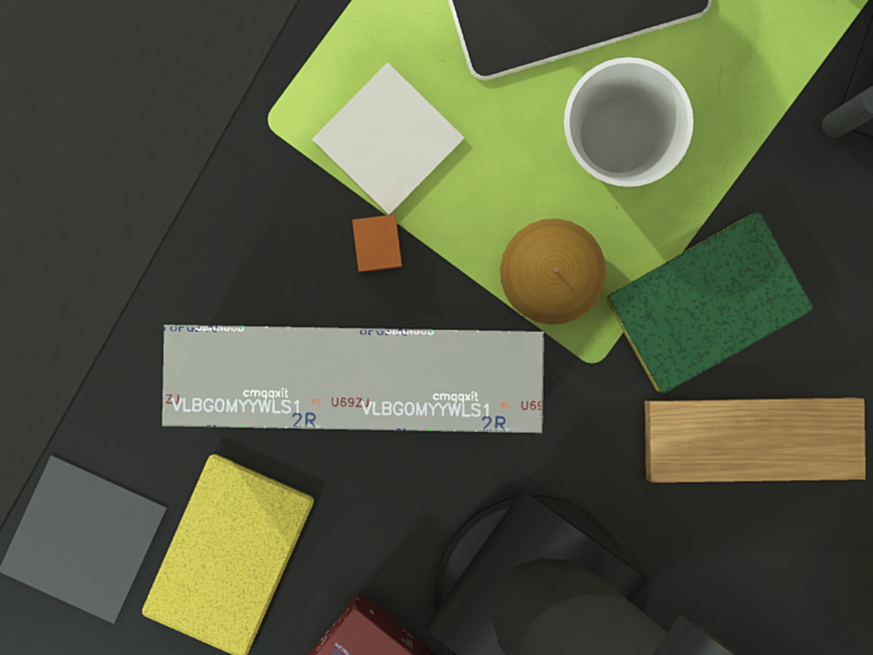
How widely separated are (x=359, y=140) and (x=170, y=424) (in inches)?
14.04

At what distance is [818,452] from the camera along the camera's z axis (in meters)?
1.973

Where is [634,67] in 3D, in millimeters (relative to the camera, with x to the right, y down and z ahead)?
(116, -151, 1926)

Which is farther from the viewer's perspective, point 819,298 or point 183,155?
point 183,155

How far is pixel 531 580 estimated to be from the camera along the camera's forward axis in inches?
72.94

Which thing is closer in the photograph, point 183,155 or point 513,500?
point 513,500

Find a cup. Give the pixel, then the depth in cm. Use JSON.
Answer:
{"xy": [628, 122], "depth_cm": 201.8}

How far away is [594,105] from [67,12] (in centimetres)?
104.8

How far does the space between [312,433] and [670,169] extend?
28.5cm

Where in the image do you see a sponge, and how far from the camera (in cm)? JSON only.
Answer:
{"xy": [228, 555], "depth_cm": 199.5}

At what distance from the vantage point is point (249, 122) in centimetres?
202.3

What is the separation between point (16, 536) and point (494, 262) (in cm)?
33.6

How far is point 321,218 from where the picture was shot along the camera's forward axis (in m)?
2.022

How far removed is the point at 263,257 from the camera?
6.634 ft

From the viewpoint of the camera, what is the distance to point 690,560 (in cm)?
202.0

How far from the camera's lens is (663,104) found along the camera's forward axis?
1.969 meters

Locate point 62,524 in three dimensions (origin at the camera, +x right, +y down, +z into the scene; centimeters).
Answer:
(-22.8, 12.0, 201.5)

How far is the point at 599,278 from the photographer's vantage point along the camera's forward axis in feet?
6.481
